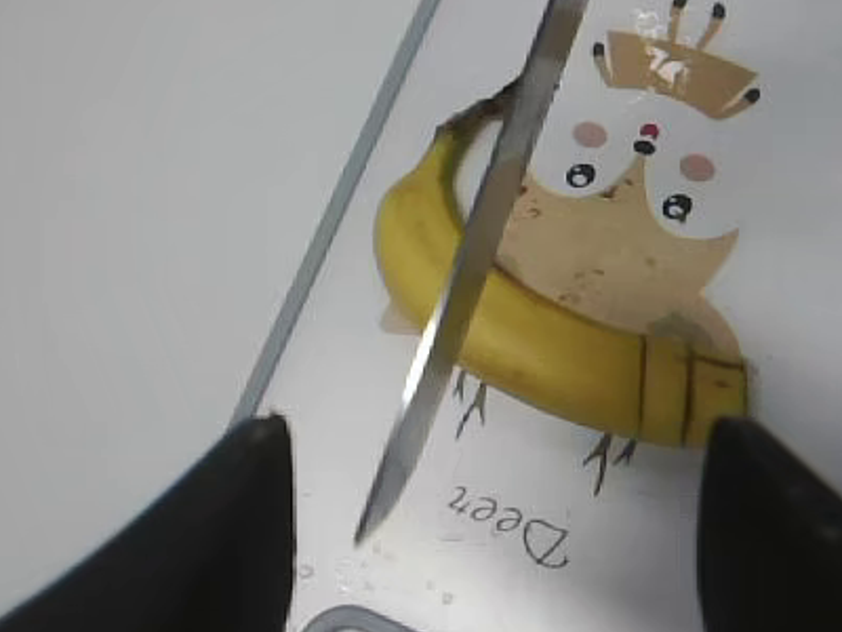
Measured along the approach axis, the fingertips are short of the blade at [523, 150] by 29 centimeters.
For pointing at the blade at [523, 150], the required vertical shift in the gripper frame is down.
